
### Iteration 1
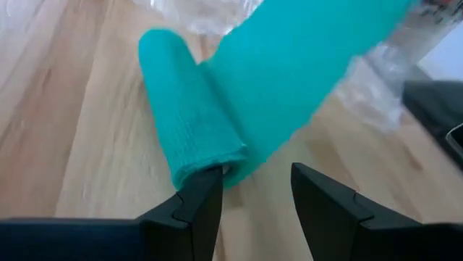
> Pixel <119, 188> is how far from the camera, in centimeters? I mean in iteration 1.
12cm.
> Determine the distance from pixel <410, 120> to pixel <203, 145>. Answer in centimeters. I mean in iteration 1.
27cm.

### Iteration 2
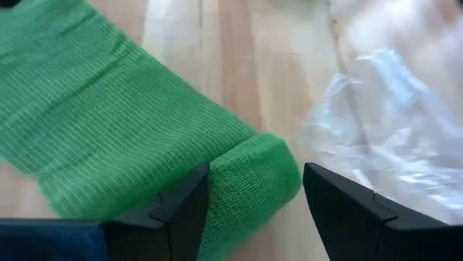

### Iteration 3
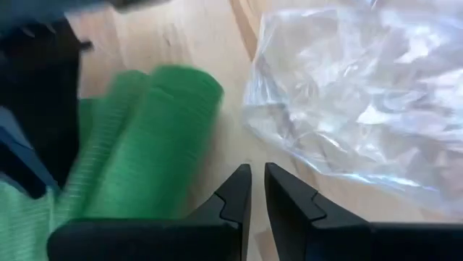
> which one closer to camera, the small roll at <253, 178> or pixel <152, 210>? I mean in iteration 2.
Pixel <152, 210>.

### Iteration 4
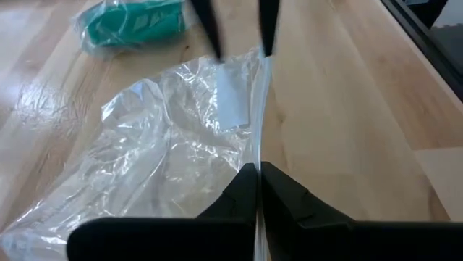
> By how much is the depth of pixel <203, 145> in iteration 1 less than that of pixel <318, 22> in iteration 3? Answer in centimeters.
5cm.
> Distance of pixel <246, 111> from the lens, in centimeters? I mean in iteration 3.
14cm.
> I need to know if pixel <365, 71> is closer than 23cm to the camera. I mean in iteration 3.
Yes.
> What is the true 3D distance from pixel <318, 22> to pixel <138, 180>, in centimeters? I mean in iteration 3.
15cm.
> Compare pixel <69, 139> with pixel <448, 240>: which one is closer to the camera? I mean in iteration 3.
Pixel <448, 240>.
